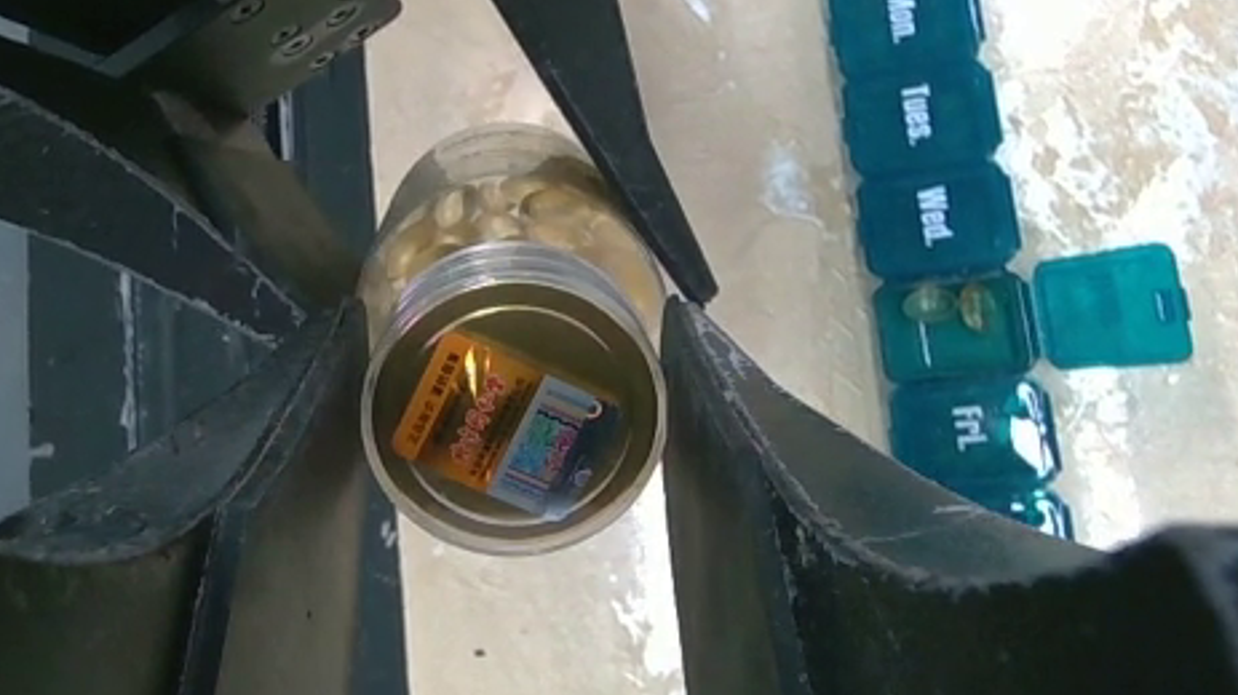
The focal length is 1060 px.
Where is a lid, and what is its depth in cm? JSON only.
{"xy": [1110, 308], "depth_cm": 25.2}
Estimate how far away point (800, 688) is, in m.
0.072
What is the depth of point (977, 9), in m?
0.286
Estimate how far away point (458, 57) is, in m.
0.366
